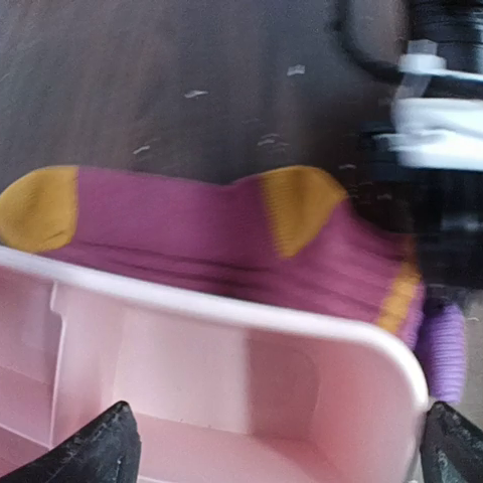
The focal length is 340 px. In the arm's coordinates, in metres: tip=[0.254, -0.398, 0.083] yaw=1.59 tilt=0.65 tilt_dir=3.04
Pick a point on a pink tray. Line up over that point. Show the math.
Pink tray: pixel (243, 391)
Going straight down, the gripper lands at: (266, 387)
Offset right in the picture ≈ -0.011 m
Offset up in the picture ≈ -0.003 m
Picture right, in the arm's axes = (cos(yaw), sin(yaw)) = (cos(1.59), sin(1.59)) = (-0.019, 1.000)
Picture up, in the arm's axes = (-sin(yaw), cos(yaw)) = (-1.000, -0.019)
Move = offset right * picture right + offset up * picture up = -0.011 * (-0.019, 1.000) + (-0.003) * (-1.000, -0.019) = (0.003, -0.011) m
Target = tip + move = (0.254, -0.398) + (0.003, -0.011) = (0.257, -0.409) m
Length of the move = sqrt(0.003^2 + (-0.011)^2) = 0.011 m
Lined up before the move (within 0.02 m)? 0.011 < 0.02, so yes
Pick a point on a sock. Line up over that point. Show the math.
Sock: pixel (277, 236)
Going straight down, the gripper lands at: (266, 387)
Offset right in the picture ≈ 0.004 m
Offset up in the picture ≈ 0.076 m
Picture right, in the arm's axes = (cos(yaw), sin(yaw)) = (cos(1.59), sin(1.59)) = (-0.019, 1.000)
Picture up, in the arm's axes = (-sin(yaw), cos(yaw)) = (-1.000, -0.019)
Move = offset right * picture right + offset up * picture up = 0.004 * (-0.019, 1.000) + 0.076 * (-1.000, -0.019) = (-0.076, 0.003) m
Target = tip + move = (0.254, -0.398) + (-0.076, 0.003) = (0.178, -0.395) m
Length of the move = sqrt((-0.076)^2 + 0.003^2) = 0.076 m
Lined up before the move (within 0.02 m)? 0.076 >= 0.02, so no
